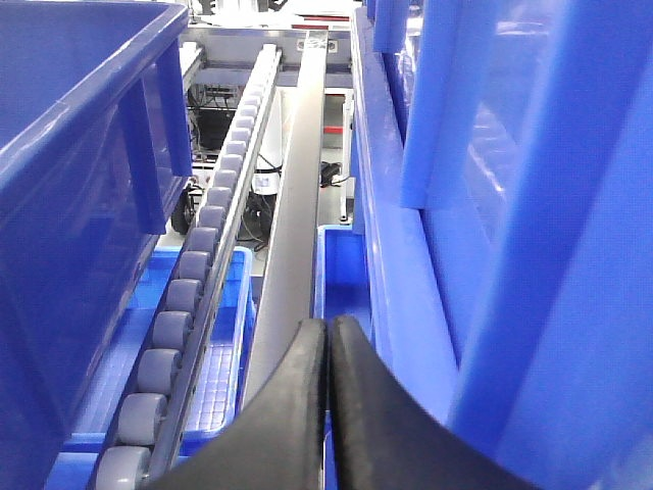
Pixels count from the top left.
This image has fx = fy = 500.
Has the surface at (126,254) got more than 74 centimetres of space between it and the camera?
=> no
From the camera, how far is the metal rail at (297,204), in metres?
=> That's 0.506 metres.
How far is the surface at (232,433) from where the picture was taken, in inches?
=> Around 2.8 inches.
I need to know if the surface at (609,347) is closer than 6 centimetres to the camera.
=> no
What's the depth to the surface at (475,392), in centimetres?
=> Roughly 12.9 centimetres from the viewpoint.
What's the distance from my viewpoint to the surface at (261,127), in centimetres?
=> 53.6 centimetres.
